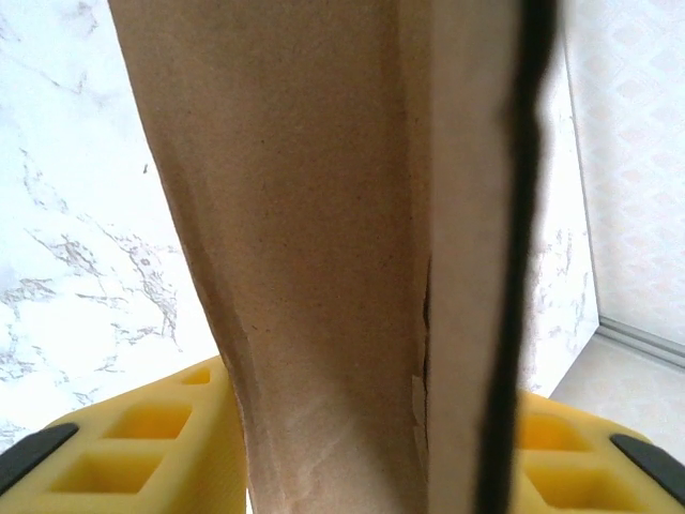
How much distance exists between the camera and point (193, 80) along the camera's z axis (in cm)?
6.4

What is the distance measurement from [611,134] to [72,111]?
1.916 feet

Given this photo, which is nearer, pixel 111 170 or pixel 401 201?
pixel 401 201

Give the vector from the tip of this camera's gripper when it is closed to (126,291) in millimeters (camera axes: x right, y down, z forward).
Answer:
(-135, -7, 165)

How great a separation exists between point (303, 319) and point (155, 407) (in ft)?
0.096

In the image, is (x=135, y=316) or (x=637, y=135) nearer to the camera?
(x=135, y=316)

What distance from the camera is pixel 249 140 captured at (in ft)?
0.220

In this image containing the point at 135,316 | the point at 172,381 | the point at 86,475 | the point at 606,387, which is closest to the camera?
the point at 86,475

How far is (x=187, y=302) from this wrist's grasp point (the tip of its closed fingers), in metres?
0.218

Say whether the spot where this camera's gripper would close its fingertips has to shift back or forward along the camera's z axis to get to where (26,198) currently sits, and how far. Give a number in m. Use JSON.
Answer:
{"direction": "forward", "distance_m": 0.121}

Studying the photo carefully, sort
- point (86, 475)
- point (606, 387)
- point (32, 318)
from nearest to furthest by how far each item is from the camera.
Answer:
point (86, 475), point (32, 318), point (606, 387)

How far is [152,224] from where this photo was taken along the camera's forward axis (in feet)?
0.846

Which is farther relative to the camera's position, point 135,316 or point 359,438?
point 135,316

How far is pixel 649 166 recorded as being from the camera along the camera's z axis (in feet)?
1.720

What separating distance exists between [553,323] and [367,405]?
0.662 metres

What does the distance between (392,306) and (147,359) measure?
25.1cm

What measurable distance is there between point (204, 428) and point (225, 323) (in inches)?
0.82

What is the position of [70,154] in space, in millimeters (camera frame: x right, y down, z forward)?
(-145, -54, 222)

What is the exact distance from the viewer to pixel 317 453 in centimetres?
8.9

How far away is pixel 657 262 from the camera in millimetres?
628

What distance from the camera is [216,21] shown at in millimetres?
62

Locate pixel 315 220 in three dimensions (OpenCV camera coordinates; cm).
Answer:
(-0.4, -0.6, 7.2)

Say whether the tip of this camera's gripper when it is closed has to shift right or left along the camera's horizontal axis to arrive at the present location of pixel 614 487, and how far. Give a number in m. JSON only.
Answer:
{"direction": "right", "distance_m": 0.034}

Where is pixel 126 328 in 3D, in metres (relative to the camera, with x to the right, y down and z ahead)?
(-0.137, 0.047, 0.266)

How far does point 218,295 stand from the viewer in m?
0.077

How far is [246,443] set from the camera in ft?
0.273

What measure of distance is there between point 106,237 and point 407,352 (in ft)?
0.729
